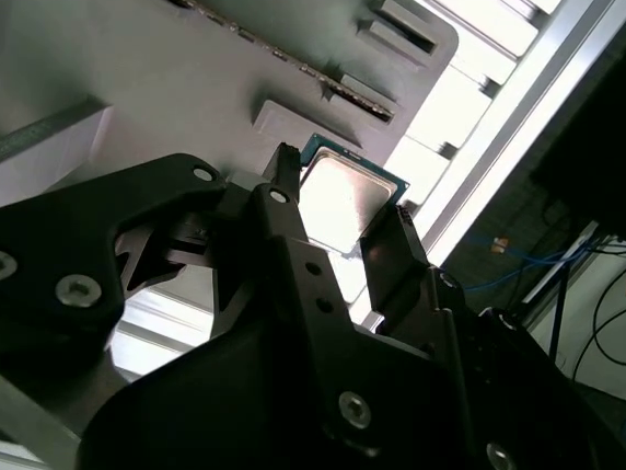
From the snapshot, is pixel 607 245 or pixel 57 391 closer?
pixel 57 391

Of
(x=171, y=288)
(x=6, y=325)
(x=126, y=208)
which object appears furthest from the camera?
(x=171, y=288)

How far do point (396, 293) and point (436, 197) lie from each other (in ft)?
0.477

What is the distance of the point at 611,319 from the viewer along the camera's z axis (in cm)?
126.1

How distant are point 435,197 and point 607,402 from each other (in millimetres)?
1803

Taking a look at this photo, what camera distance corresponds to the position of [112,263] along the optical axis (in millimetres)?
75

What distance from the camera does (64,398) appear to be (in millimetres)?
60

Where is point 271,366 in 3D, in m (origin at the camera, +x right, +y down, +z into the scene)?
(-0.007, 0.022, 0.073)

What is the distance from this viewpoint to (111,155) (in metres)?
0.228

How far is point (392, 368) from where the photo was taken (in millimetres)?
80

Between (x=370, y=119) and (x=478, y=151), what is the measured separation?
0.231 feet

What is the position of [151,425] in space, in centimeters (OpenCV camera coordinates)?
(-2.1, 2.5, 5.6)

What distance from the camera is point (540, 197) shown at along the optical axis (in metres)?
1.219

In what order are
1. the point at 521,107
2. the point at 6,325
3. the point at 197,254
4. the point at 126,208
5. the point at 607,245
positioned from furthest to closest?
the point at 607,245, the point at 521,107, the point at 197,254, the point at 126,208, the point at 6,325

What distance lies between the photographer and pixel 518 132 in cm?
24.7

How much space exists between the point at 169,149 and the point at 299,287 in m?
0.173

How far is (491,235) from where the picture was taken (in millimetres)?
1266

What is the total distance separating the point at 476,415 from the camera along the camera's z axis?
74mm

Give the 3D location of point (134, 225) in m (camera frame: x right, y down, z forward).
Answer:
(-0.037, -0.002, 0.089)

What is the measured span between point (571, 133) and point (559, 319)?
0.476 meters

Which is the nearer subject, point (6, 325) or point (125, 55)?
point (6, 325)

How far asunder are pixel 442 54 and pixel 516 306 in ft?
3.632
